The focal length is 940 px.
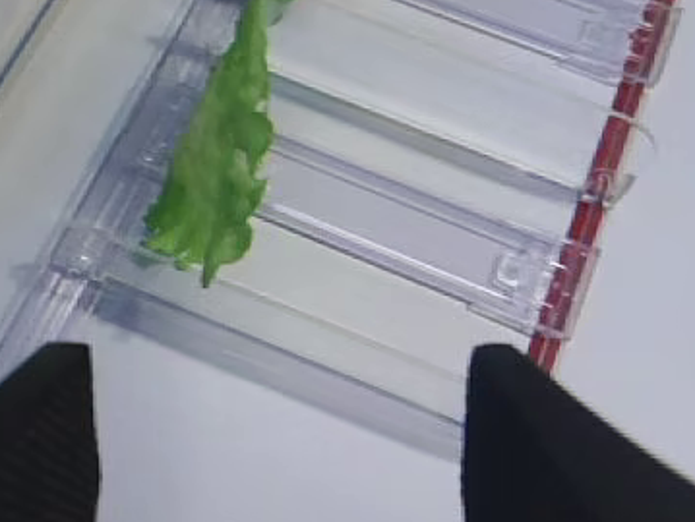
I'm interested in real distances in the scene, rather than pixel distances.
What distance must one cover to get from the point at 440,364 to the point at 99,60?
0.18m

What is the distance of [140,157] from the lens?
36.1 centimetres

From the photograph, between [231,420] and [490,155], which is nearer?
[231,420]

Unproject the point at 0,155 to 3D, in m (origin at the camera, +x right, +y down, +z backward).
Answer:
(-0.134, -0.041, -0.356)

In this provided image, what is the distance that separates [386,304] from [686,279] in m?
0.11

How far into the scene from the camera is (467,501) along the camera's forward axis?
123 millimetres

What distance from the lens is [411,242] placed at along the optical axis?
36.2cm

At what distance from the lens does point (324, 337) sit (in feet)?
1.14

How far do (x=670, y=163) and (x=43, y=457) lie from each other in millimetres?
333

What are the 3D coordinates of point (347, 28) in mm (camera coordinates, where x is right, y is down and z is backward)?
(0, -97, -389)

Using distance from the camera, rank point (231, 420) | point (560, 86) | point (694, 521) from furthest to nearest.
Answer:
point (560, 86) → point (231, 420) → point (694, 521)

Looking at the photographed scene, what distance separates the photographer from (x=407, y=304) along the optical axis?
0.35m

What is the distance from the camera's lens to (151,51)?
37.7cm

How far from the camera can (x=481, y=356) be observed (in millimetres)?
117

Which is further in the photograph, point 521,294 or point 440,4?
point 440,4

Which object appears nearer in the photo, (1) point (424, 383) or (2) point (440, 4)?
(1) point (424, 383)

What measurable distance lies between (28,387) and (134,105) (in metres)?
0.28

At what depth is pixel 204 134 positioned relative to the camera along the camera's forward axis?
298 millimetres

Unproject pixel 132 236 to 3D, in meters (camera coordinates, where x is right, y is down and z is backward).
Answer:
(-0.081, -0.009, -0.350)

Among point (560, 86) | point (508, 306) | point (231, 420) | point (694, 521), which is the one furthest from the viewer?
point (560, 86)

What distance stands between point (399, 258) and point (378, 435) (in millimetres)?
67

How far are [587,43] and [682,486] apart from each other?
0.34 m

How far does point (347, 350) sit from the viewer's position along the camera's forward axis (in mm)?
346
